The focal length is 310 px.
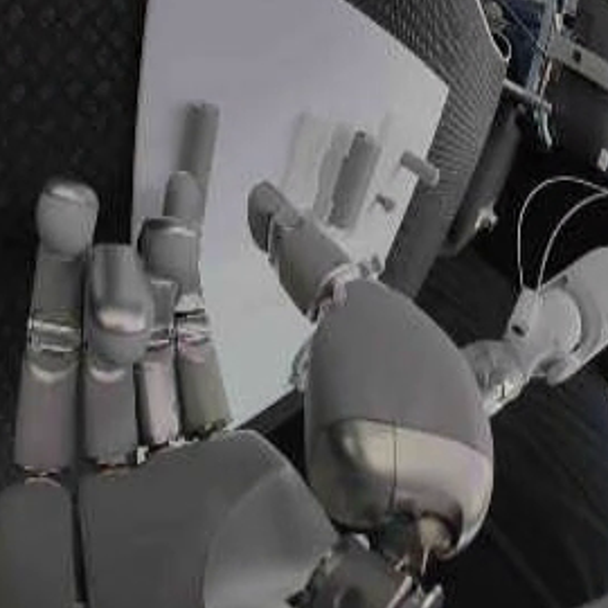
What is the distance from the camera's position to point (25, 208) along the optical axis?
9.0cm

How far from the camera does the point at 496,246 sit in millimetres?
2336

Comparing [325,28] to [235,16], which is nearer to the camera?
[235,16]

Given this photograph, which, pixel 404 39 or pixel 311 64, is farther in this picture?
pixel 404 39

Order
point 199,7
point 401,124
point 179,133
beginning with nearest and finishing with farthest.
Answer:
point 199,7 → point 179,133 → point 401,124

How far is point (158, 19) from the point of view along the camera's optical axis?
0.090 metres

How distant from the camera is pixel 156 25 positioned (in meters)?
0.091

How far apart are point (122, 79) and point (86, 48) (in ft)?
0.066

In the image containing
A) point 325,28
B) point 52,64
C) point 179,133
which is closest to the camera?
point 52,64

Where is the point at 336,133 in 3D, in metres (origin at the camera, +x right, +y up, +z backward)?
(0.028, 0.101, -0.214)

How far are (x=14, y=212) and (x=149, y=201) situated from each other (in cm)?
6.7

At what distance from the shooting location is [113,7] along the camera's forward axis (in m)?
0.078

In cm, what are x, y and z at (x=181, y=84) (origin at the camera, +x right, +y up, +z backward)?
(-5.3, 8.1, -11.4)

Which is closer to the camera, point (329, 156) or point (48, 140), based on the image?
point (48, 140)

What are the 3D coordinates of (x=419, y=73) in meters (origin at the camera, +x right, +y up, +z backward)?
(0.127, 0.180, -0.264)

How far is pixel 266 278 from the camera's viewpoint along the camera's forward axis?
24.5cm

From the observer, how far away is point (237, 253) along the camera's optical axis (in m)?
0.203

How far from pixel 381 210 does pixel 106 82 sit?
0.985ft

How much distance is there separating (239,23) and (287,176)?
9.2cm

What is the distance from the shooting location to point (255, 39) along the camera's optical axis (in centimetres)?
12.8

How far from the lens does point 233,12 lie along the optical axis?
11.2 centimetres

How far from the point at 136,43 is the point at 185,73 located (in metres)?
0.026

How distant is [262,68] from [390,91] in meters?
0.148
